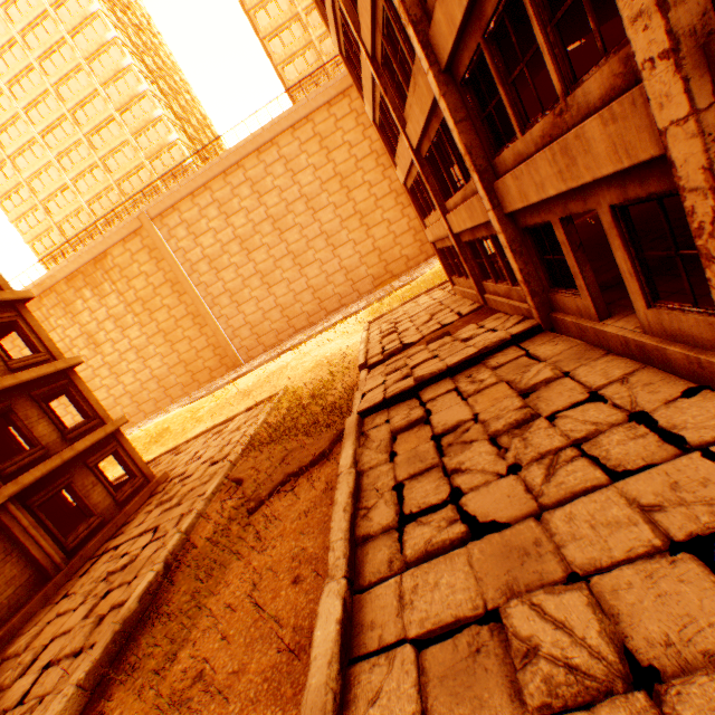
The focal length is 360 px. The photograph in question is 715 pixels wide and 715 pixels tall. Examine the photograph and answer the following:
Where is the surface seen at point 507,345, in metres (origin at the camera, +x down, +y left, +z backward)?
(-0.28, -3.57, -8.50)

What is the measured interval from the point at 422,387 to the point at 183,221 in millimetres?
37172

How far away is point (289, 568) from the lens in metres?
6.04

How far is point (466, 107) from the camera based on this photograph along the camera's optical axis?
711 centimetres

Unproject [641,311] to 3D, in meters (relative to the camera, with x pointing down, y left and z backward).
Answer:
(-0.67, -4.08, -5.13)

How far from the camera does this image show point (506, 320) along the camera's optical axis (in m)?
9.97

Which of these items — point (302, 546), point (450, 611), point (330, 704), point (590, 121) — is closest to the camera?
point (330, 704)

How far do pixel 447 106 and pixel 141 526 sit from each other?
14835mm

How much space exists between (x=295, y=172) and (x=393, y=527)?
122 ft

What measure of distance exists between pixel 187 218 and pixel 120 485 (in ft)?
97.5

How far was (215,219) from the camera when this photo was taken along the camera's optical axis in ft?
120

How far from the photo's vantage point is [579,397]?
543 centimetres

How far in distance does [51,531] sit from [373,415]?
11.4 metres

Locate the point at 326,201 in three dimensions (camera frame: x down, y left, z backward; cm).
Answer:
(-1558, 307, -3575)

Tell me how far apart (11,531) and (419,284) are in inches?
928

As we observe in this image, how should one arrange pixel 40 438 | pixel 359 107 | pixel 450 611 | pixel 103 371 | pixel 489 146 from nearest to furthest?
pixel 450 611
pixel 489 146
pixel 40 438
pixel 359 107
pixel 103 371

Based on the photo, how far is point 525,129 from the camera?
5.69 m

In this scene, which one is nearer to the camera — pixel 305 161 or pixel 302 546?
pixel 302 546

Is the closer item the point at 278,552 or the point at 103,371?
the point at 278,552

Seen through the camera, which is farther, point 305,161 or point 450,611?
point 305,161

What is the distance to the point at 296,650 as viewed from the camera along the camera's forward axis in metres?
4.39

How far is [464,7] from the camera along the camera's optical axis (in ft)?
17.4

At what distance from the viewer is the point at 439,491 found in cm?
514
